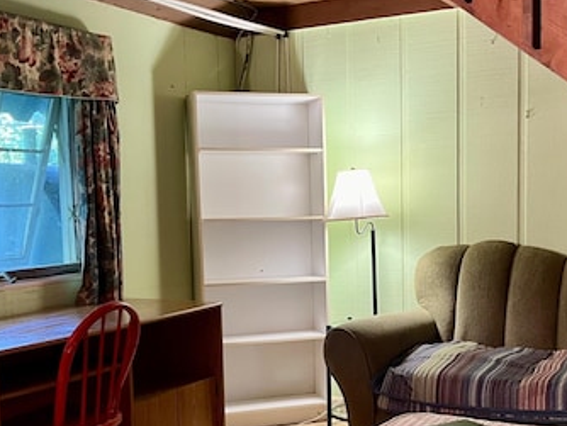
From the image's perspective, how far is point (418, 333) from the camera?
372 cm

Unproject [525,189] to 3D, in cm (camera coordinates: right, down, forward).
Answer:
(118, -12, 405)

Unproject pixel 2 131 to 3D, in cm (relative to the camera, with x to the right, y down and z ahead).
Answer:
(-115, -33, 353)

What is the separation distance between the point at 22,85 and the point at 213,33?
4.92ft

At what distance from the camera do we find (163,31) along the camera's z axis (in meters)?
4.31

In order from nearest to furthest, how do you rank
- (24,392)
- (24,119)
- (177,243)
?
1. (24,392)
2. (24,119)
3. (177,243)

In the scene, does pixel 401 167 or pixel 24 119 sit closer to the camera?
pixel 24 119

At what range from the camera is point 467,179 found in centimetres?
421

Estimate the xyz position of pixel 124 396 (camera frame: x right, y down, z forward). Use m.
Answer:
(-0.60, 0.70, 3.16)

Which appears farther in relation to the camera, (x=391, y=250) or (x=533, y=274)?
(x=391, y=250)

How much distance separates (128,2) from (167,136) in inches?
26.8

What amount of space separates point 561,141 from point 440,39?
817mm

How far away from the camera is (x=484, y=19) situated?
9.48 feet

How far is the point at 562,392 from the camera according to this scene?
9.80ft

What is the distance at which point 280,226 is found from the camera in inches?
181

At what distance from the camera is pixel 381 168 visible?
4490 millimetres

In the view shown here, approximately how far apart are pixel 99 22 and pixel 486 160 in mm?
1950

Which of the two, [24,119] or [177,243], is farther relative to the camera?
[177,243]

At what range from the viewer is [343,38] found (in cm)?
460

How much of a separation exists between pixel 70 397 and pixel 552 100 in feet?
8.38

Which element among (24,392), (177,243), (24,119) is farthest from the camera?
(177,243)

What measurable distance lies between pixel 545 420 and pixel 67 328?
1.77 m

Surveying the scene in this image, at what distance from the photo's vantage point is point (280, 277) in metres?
4.53
